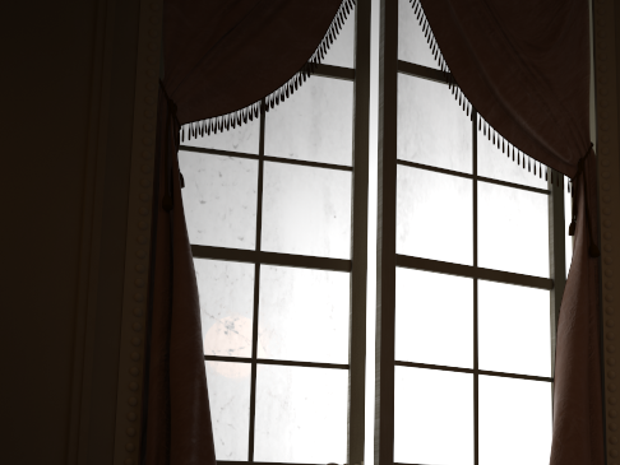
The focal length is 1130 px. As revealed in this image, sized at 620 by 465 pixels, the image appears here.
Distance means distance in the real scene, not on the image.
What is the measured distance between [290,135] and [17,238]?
95 centimetres

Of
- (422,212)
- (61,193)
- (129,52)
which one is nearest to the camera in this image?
(61,193)

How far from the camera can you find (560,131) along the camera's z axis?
3.46 m

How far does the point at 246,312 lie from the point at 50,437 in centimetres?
73

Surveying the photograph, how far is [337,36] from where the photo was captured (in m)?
3.67

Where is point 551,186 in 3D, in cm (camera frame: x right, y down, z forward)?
(78, -15, 364)

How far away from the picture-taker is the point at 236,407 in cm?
324

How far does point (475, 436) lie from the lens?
130 inches

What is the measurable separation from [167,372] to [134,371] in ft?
0.27

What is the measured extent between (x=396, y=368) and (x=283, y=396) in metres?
0.33

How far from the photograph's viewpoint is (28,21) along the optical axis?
122 inches

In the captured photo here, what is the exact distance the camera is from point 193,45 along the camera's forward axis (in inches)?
128

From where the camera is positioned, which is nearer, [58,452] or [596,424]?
[58,452]

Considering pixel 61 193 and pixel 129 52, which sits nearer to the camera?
pixel 61 193

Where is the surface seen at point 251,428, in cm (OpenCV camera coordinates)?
(-17, 56, 322)

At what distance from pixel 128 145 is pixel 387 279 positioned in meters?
0.80

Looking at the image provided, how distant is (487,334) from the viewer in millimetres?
3411

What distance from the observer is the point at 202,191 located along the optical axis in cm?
342

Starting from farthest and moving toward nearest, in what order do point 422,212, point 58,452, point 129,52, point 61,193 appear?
point 422,212
point 129,52
point 61,193
point 58,452

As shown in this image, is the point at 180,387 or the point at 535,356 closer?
the point at 180,387

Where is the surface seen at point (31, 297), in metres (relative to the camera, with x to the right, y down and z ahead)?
(-0.67, 0.16, 2.89)

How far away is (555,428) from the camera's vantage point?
3.11 metres

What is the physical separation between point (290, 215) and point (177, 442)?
35.7 inches
